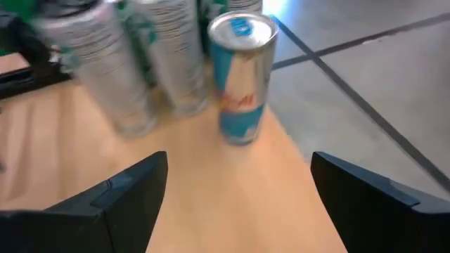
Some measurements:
Question: How far is the blue-tabbed can displaced vertically from the end effector's aim, in the end effector frame? Measure in cm.
Answer: 6.3 up

Question: If the gripper moves 20 cm in the direction it points, is it still short of the blue-tabbed can, or not? Reply YES or NO.
Answer: NO.

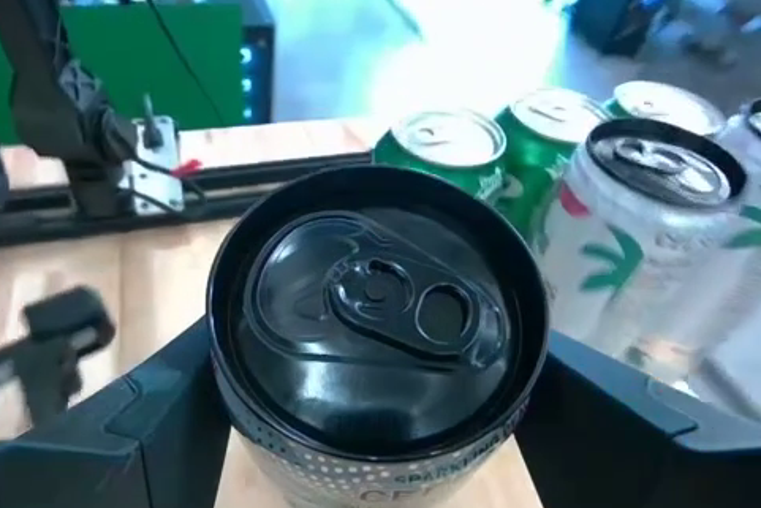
Question: How far is the green can located at x=445, y=143 displaced vertically from the end effector's aim, in the end effector frame? Measure in cm.
Answer: 2.2 up

Question: If the gripper moves 10 cm in the direction it points, is it still short of the green can located at x=445, y=143, or not? Reply YES or NO.
Answer: YES.

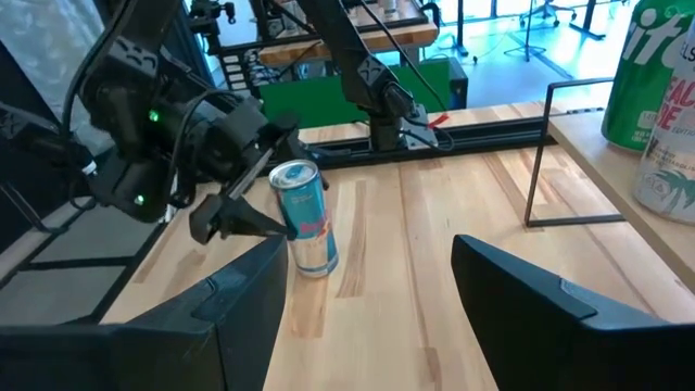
Question: How far is the green can located at x=662, y=16 displaced vertically from the end effector's aim, in the end effector frame? Measure in cm.
Answer: 8.5 up

Question: If the gripper moves 9.8 cm in the direction it points, is it still short of the blue-tabbed can located at x=295, y=178, or not? Reply YES or NO.
Answer: YES.

